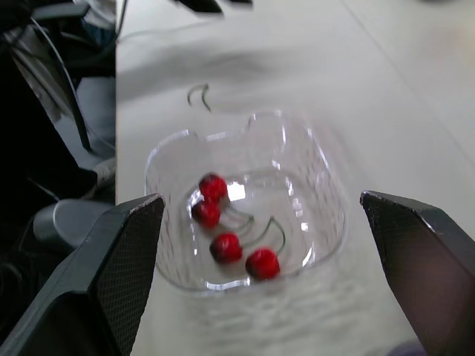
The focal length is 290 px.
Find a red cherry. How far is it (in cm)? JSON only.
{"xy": [225, 248], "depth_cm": 27.4}
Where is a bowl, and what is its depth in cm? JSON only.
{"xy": [271, 162], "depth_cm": 33.7}
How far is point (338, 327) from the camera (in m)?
0.25
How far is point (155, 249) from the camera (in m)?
0.09
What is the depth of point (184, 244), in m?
0.30
